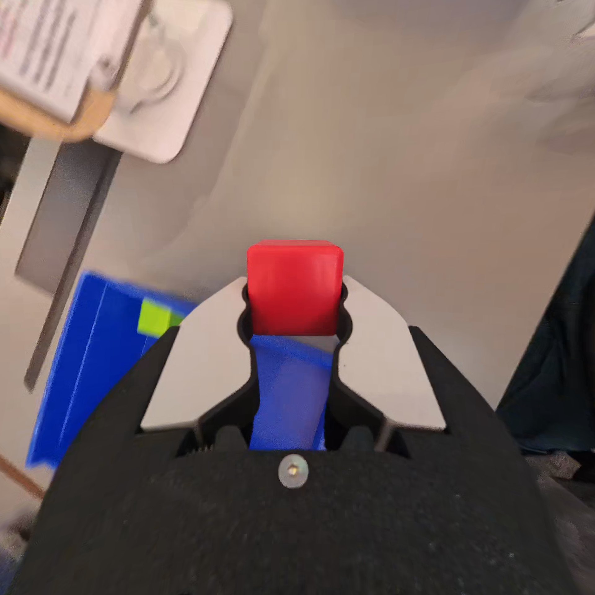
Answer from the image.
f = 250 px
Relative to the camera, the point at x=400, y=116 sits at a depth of 29.3 centimeters.
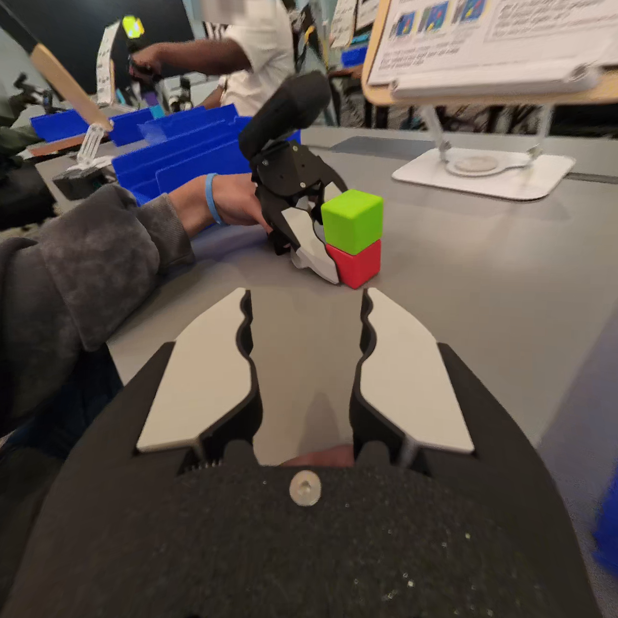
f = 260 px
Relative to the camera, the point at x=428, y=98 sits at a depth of 33.5 centimeters.
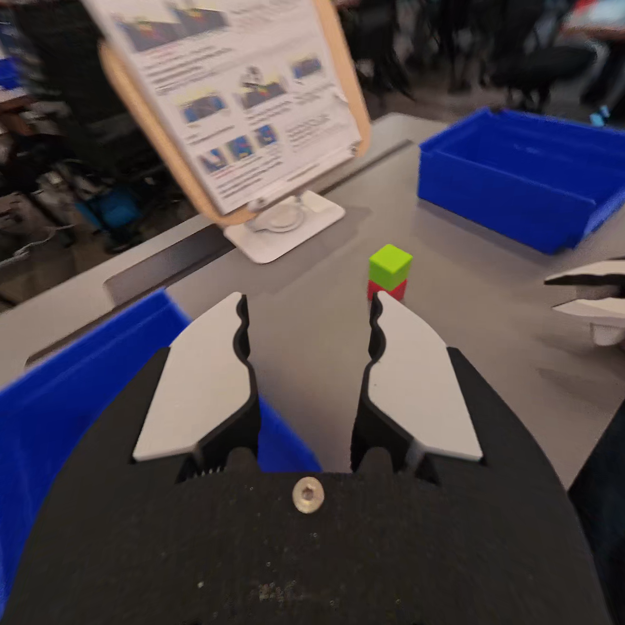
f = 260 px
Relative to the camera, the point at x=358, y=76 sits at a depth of 270.6 centimeters.
